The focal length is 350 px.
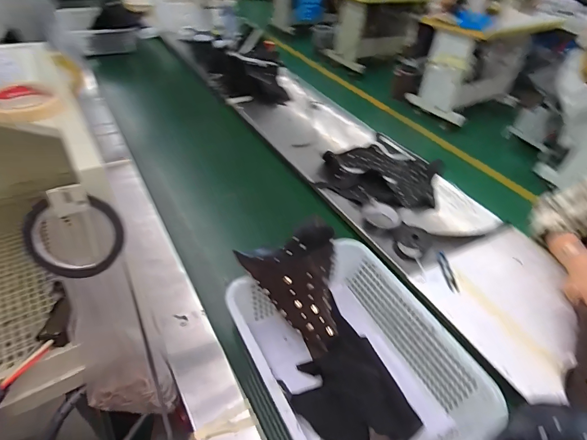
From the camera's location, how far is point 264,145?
1.342m

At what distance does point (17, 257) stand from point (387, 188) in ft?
2.971

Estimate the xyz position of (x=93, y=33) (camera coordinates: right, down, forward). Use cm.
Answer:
(-79.7, -74.7, 141.7)

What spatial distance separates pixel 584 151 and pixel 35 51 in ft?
9.001

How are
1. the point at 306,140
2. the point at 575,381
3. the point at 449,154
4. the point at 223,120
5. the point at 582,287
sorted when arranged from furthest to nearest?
the point at 449,154 → the point at 223,120 → the point at 306,140 → the point at 582,287 → the point at 575,381

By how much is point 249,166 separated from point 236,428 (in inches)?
42.65

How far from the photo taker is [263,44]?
1499 millimetres

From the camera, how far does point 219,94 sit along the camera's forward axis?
137.7 centimetres

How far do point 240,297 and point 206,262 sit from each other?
550 millimetres

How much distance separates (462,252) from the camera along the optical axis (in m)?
0.846

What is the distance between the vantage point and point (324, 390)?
0.600 metres

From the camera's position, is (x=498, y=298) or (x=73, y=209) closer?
(x=73, y=209)

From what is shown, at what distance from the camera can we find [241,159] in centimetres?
148.5

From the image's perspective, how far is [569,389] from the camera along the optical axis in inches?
23.90

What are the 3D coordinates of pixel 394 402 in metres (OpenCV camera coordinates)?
(0.165, 0.299, 0.580)

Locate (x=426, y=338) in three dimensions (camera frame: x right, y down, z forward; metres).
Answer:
(0.231, 0.205, 0.613)

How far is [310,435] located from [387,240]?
0.467m

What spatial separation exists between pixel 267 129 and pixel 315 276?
0.795 meters

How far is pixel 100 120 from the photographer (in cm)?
108.7

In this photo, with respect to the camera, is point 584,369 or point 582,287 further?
point 582,287

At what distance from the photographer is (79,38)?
1.428 meters

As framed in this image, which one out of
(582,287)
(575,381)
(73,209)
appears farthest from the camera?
(582,287)
